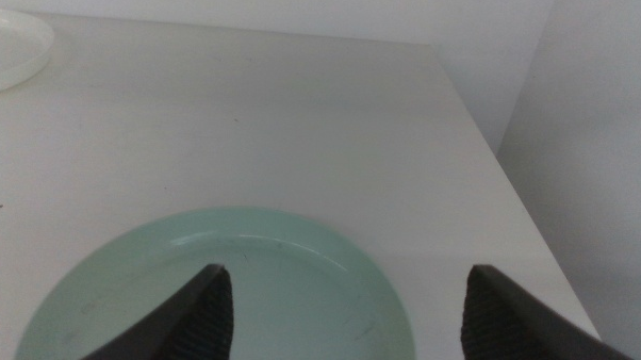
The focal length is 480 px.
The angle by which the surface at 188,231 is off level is 38°.
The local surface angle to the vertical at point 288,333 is 89°.
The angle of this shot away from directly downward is 53°.
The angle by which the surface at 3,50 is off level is 3°.
